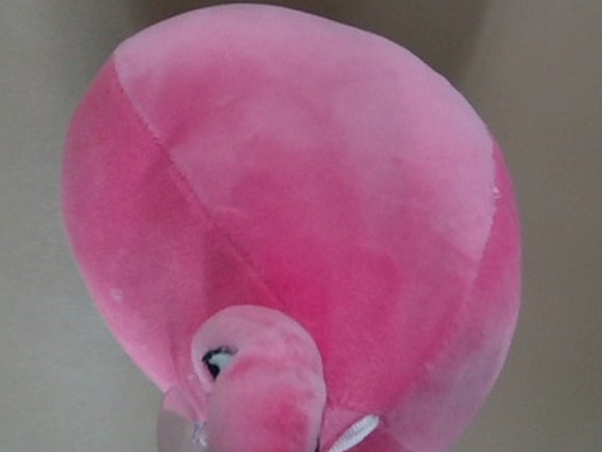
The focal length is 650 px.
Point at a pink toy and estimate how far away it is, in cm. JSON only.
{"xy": [294, 214], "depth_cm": 16.9}
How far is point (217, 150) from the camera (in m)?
0.174
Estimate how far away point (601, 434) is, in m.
0.568
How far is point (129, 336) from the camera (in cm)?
18.6
